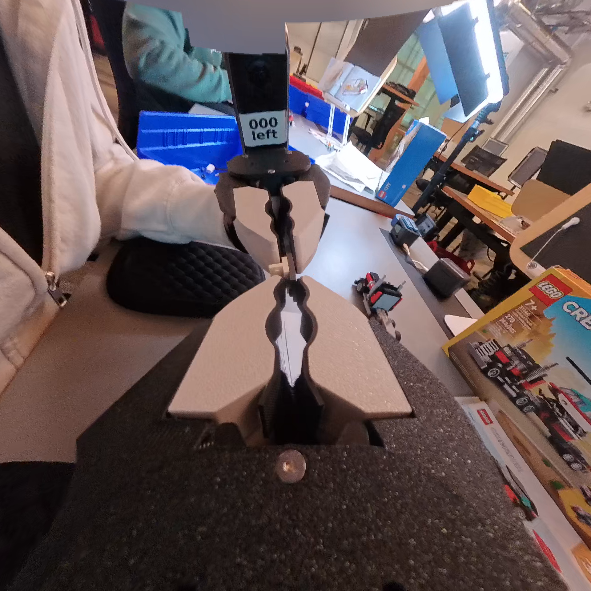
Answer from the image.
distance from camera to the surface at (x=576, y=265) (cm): 37
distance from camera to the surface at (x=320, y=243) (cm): 53
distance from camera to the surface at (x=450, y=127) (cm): 246
